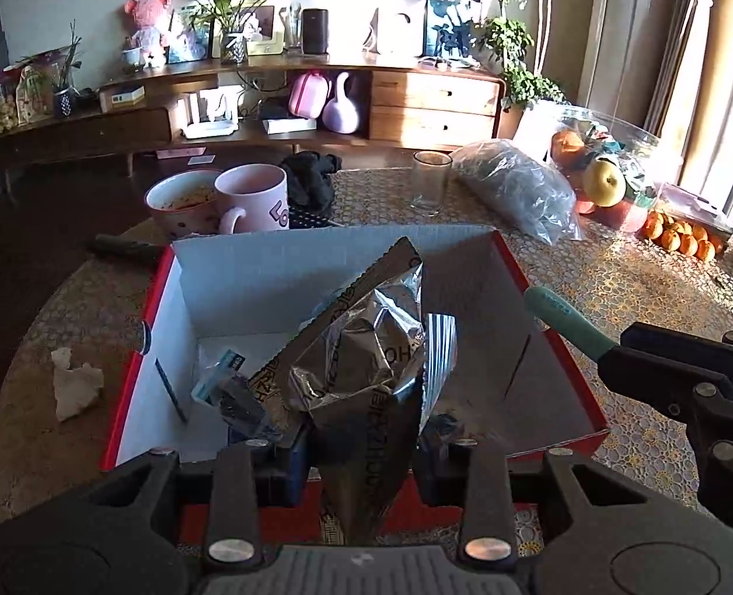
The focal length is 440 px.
pixel (509,412) camera depth ... 34.4 cm.
sensor-to-pixel (432,18) distance ... 165.7 cm.
camera-nearest of pixel (585,90) and pixel (498,189) ... Pixel (498,189).
